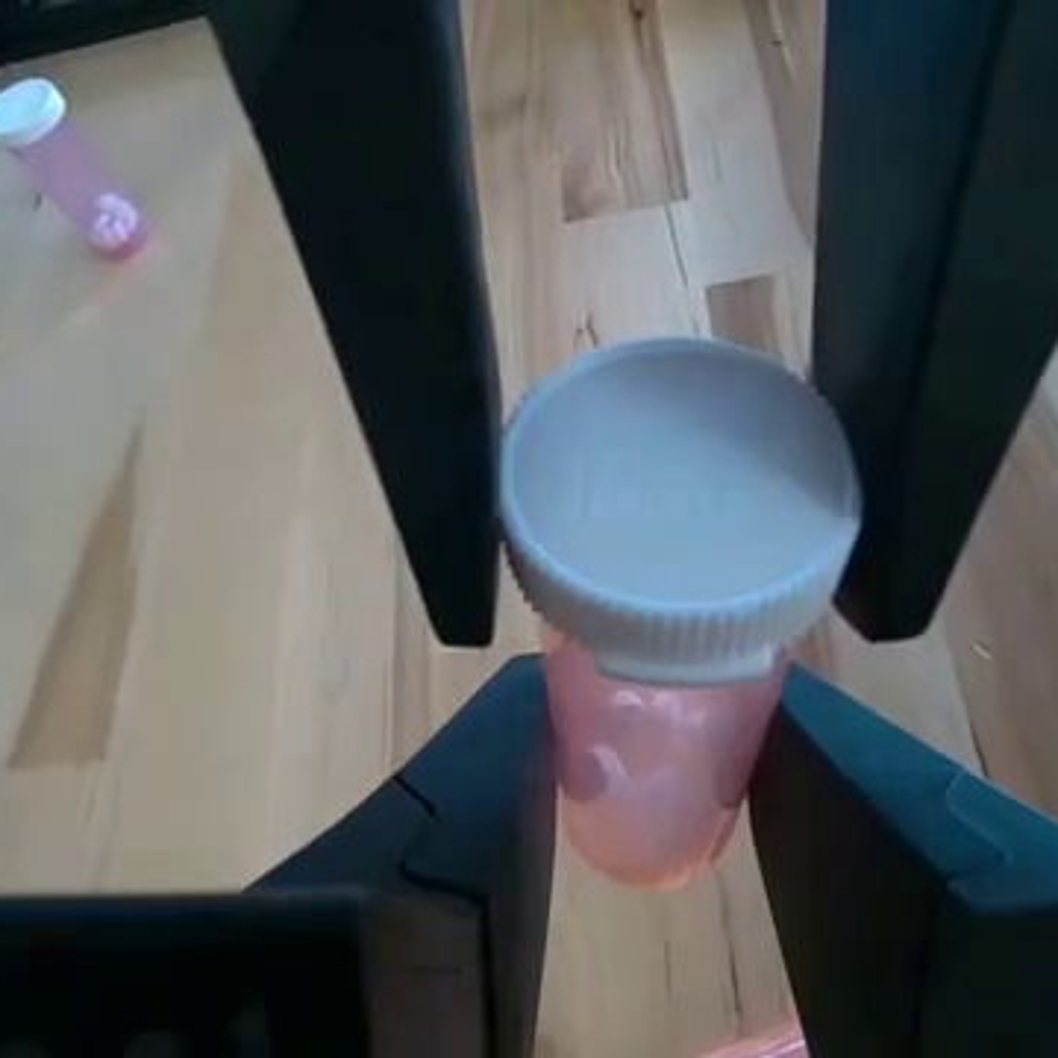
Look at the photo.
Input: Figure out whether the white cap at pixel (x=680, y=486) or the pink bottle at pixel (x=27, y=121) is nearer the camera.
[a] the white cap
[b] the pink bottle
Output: a
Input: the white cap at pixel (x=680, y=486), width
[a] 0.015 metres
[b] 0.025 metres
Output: b
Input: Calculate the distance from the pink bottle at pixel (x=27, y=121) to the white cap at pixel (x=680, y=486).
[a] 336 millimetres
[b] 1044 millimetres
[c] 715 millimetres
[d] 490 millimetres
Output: a
